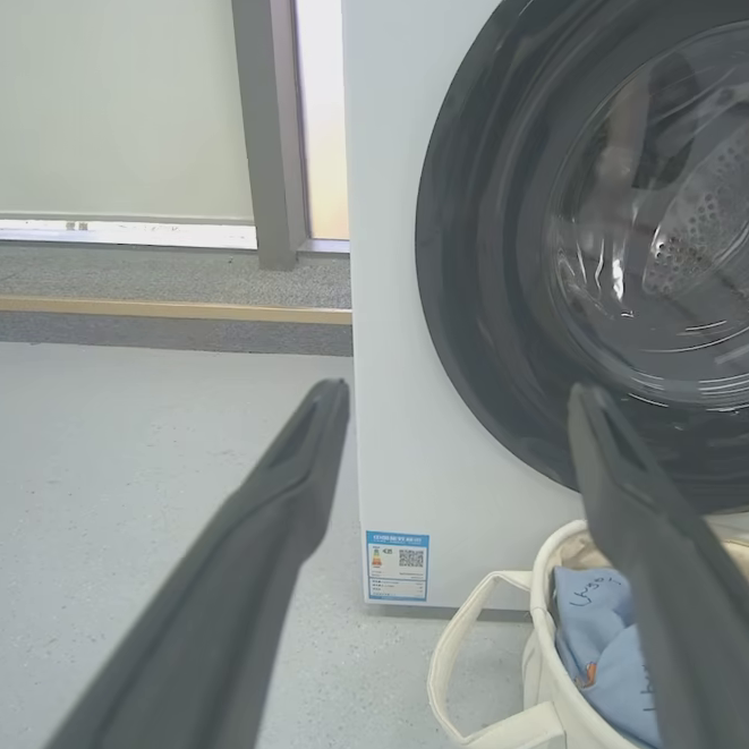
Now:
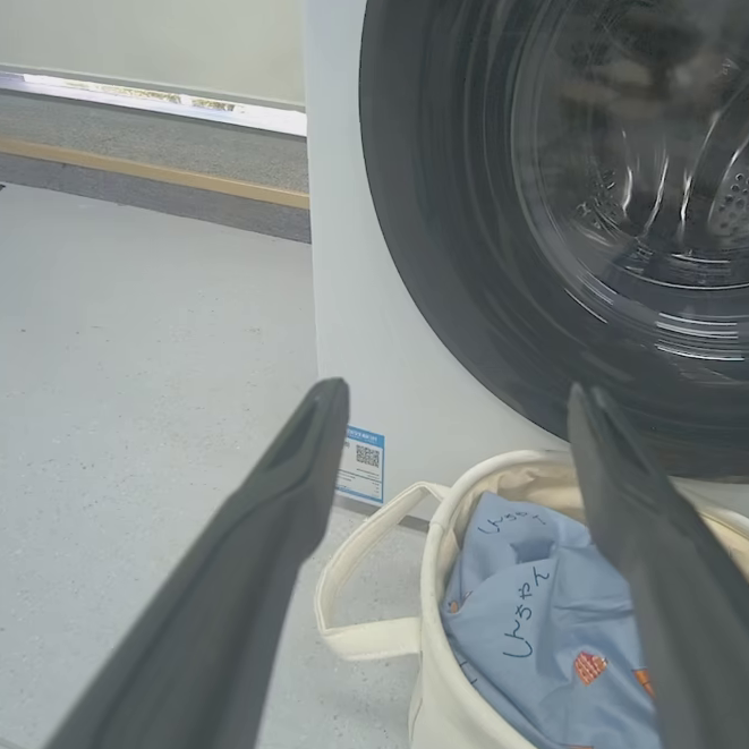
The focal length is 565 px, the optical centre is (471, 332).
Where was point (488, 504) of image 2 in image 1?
[565, 578]
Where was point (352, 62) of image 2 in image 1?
[401, 212]
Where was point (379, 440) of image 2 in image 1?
[423, 540]
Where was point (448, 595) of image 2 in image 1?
[569, 671]
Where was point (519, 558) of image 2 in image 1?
[624, 621]
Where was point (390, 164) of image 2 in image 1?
[448, 295]
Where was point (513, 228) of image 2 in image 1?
[548, 330]
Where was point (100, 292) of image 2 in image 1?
[41, 445]
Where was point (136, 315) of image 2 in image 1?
[91, 462]
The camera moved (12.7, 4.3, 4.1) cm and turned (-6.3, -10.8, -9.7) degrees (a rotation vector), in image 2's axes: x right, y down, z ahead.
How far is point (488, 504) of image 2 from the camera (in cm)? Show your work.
Match in image 1: (565, 578)
Lens distortion: small
With the camera's turn undone = (565, 578) rotated by (6.3, 10.8, 9.7) degrees = (634, 537)
Disparity in x = 634 − 488 = 146 px
Pixels from centre = 634 − 471 = 163 px
Depth = (focal length × move right − pixels from centre × move ahead) ÷ disparity = (565 × 12.7 − 163 × 4.1) ÷ 146 = (7175.5 − 668.3) ÷ 146 = 6507.2 ÷ 146 = 44.6 cm
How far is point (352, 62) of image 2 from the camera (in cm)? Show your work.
Match in image 1: (401, 212)
Lens distortion: small
With the camera's turn undone = (401, 212) rotated by (6.3, 10.8, 9.7) degrees = (534, 144)
Disparity in x = 534 − 352 = 182 px
Pixels from centre = 534 − 471 = 63 px
Depth = (focal length × move right − pixels from centre × move ahead) ÷ disparity = (565 × 12.7 − 63 × 4.1) ÷ 182 = (7175.5 − 258.3) ÷ 182 = 6917.2 ÷ 182 = 38.0 cm
